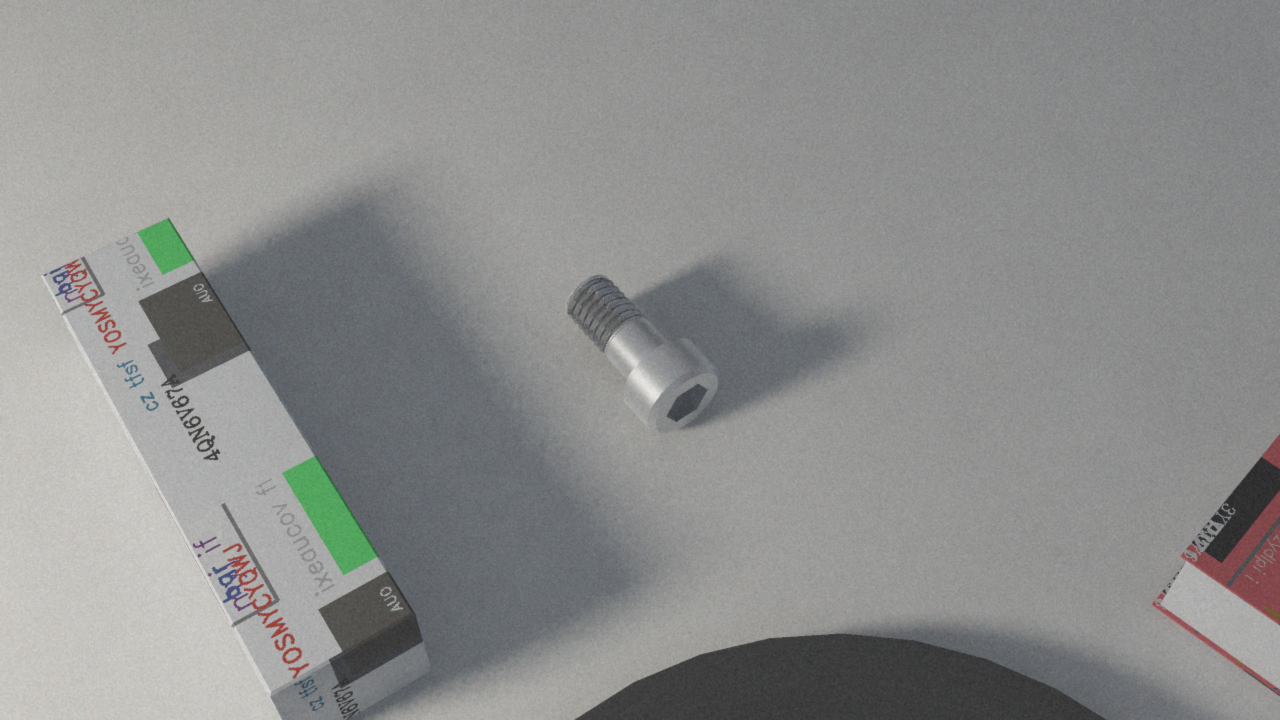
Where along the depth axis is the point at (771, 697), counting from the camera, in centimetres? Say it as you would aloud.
Forty-seven centimetres
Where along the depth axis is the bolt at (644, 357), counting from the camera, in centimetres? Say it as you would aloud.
Fifty-two centimetres
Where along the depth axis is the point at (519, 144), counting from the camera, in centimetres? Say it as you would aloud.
Sixty-two centimetres
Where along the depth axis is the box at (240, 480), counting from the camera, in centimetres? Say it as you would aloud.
Forty-eight centimetres
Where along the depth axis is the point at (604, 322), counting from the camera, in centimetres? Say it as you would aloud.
Fifty-four centimetres
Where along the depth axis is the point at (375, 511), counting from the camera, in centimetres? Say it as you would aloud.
Fifty-two centimetres
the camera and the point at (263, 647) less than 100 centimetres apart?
Yes
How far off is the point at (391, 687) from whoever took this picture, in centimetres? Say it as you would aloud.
Forty-eight centimetres
